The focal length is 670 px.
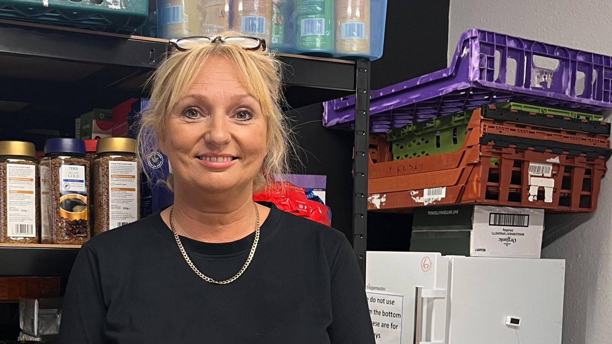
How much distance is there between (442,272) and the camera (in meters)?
2.15

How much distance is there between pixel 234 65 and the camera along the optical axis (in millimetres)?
1250

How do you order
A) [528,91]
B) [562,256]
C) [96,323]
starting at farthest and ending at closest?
[562,256] → [528,91] → [96,323]

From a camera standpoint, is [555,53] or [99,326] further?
[555,53]

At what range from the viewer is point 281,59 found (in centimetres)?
154

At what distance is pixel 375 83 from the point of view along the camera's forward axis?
297 centimetres

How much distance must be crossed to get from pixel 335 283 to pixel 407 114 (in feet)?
3.99

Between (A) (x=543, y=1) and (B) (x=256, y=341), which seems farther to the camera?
(A) (x=543, y=1)

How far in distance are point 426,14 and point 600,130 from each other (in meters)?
1.11

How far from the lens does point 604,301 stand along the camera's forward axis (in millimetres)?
2330

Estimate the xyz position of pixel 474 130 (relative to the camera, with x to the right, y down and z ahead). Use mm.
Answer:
(535, -132, 2139)

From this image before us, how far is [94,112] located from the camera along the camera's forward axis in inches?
67.1

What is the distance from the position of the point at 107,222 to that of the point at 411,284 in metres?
1.12

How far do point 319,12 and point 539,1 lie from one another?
1.51 meters

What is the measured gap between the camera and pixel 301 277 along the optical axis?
1.30 metres

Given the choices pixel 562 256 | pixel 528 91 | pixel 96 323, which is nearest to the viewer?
pixel 96 323

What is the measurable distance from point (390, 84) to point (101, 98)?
1502mm

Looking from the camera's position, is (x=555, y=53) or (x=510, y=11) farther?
(x=510, y=11)

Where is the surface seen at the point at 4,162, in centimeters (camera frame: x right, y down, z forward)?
(-61, -2, 137)

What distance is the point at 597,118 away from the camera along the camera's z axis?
233 centimetres

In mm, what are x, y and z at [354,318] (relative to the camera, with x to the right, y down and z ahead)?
(92, 281, 1288)

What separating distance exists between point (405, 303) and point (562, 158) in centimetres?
72

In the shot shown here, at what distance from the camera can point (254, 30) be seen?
151 centimetres
